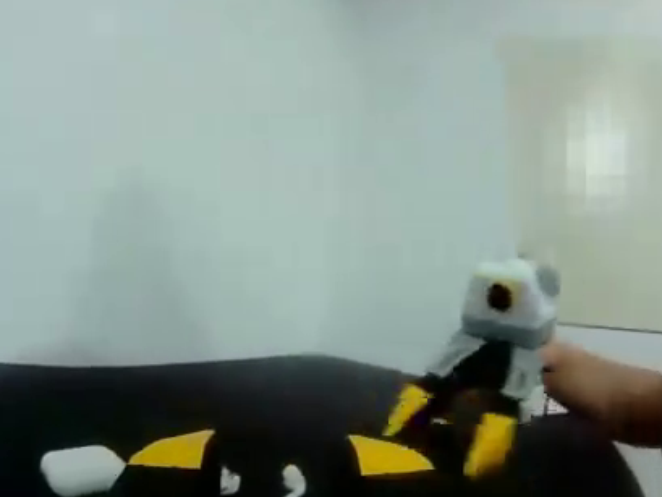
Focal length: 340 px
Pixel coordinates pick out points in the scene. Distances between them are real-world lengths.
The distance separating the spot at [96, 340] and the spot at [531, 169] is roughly 91.3 centimetres.
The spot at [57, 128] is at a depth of 36.6 centimetres.
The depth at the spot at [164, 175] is 52.0 centimetres.
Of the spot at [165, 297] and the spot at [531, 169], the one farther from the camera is the spot at [531, 169].
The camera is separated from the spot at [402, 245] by 80.9 centimetres.
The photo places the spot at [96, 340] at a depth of 42.4 centimetres.
